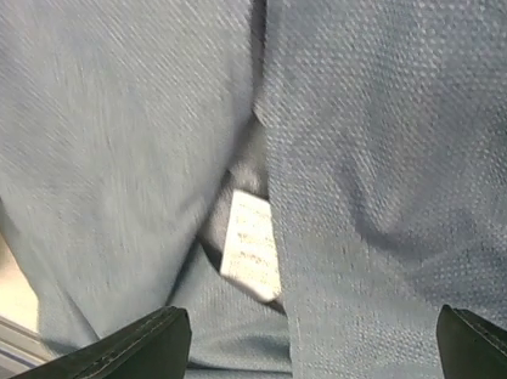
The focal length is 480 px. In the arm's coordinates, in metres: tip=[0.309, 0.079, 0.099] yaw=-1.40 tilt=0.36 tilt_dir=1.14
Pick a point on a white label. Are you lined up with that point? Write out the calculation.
White label: pixel (249, 261)
Spot straight below the gripper: (360, 187)
Offset right in the image ≈ -0.055 m
Offset up in the image ≈ -0.053 m
Image right, in the arm's axes = (cos(yaw), sin(yaw)) = (cos(-1.40), sin(-1.40)) = (0.170, -0.985)
Image up, in the arm's axes = (-sin(yaw), cos(yaw)) = (0.985, 0.170)
Move = offset right × image right + offset up × image up = -0.055 × (0.170, -0.985) + (-0.053) × (0.985, 0.170) = (-0.062, 0.045) m
Target = tip + move = (0.309, 0.079) + (-0.062, 0.045) = (0.247, 0.124) m
Distance to move = √((-0.062)² + 0.045²) = 0.077 m
Lined up (within 0.02 m)? 0.077 ≥ 0.02, so no
